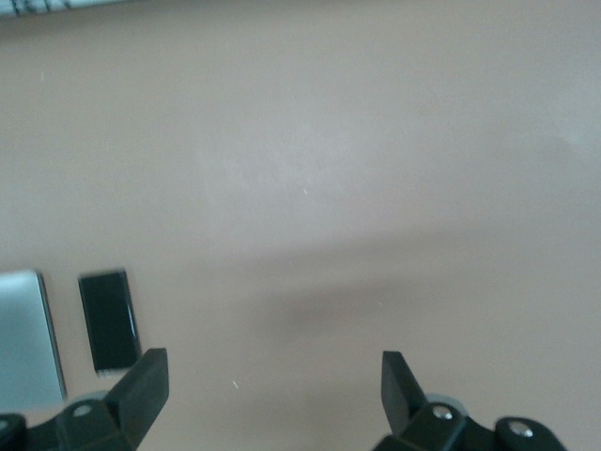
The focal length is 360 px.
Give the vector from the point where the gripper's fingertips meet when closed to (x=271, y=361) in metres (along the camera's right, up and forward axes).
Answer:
(-0.037, -0.147, 0.394)

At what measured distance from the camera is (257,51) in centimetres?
52.5

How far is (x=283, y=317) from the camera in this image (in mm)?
553

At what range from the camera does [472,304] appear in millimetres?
545

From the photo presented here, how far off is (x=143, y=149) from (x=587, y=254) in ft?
2.232

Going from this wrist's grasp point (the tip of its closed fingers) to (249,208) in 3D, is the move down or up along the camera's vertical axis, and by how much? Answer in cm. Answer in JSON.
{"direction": "up", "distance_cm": 8.8}

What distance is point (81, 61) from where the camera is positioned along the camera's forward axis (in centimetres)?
53.1

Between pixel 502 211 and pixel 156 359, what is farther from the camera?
pixel 502 211

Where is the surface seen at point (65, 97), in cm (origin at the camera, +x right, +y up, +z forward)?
(-35.4, 19.3, 53.6)

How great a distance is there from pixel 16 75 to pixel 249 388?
58.6 centimetres

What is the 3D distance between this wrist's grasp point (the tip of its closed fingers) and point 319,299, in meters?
0.391

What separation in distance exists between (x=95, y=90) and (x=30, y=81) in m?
0.098

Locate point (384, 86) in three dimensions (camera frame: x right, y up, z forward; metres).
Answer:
(0.118, 0.203, 0.525)

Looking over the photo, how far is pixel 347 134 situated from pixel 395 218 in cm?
14.2

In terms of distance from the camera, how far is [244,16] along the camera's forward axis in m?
0.522

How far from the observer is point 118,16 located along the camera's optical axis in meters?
0.525

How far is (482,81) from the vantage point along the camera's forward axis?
521 millimetres

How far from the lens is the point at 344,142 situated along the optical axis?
1.746 feet

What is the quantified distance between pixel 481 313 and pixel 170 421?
1.675 ft

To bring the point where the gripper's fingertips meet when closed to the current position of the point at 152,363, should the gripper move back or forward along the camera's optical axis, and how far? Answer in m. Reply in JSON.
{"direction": "back", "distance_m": 0.029}

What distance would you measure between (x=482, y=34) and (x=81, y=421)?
0.620m

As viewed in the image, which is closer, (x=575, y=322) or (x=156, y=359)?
(x=156, y=359)

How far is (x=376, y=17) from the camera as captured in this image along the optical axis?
518mm

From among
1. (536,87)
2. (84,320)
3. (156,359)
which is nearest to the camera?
(156,359)

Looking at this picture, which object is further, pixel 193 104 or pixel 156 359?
pixel 193 104

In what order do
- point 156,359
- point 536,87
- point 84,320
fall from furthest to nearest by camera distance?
point 84,320, point 536,87, point 156,359

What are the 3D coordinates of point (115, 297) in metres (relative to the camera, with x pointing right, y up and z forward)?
(-0.288, -0.108, 0.554)
